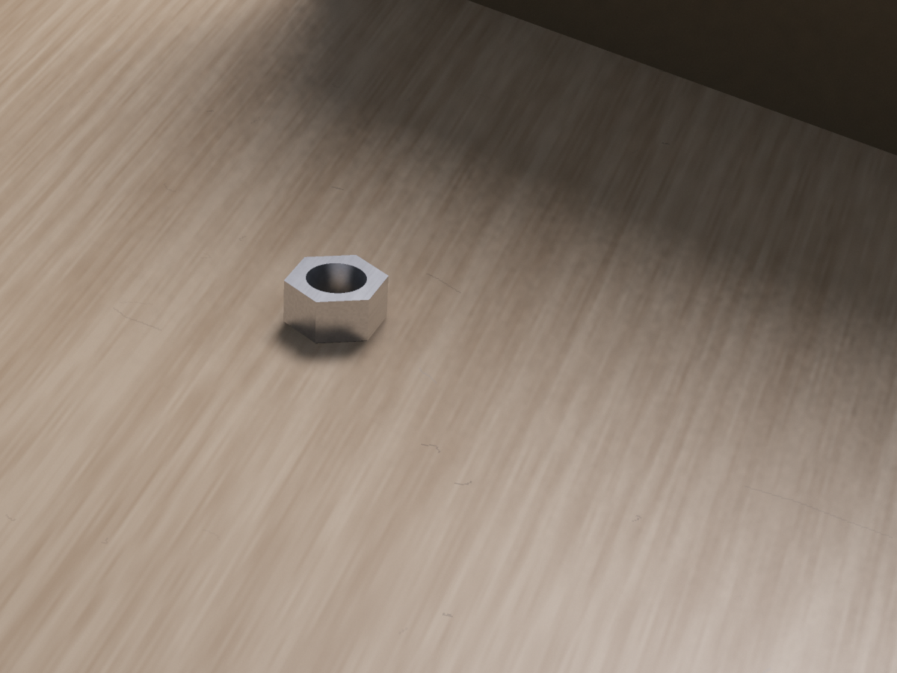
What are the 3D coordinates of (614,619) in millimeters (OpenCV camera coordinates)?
(30, 51, 460)

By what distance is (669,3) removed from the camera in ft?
2.143

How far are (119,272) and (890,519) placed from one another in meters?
0.177

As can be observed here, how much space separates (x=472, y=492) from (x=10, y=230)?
141 mm

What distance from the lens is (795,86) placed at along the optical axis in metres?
0.638

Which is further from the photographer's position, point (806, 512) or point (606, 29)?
point (606, 29)

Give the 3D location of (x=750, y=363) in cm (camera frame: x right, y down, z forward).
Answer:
(6.3, 0.6, 53.9)

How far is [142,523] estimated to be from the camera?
1.571 feet

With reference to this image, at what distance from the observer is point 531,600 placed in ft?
1.521

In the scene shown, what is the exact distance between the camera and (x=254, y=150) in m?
0.613

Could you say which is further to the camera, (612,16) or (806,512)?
(612,16)

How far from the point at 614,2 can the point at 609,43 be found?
1.2 centimetres

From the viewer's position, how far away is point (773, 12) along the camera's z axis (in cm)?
63.4

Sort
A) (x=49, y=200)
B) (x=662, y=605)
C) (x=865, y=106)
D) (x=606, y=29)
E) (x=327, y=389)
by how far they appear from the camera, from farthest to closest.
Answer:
(x=606, y=29)
(x=865, y=106)
(x=49, y=200)
(x=327, y=389)
(x=662, y=605)

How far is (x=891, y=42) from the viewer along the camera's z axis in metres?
0.615

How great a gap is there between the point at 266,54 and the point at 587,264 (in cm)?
13.0

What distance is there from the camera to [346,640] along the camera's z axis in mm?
451
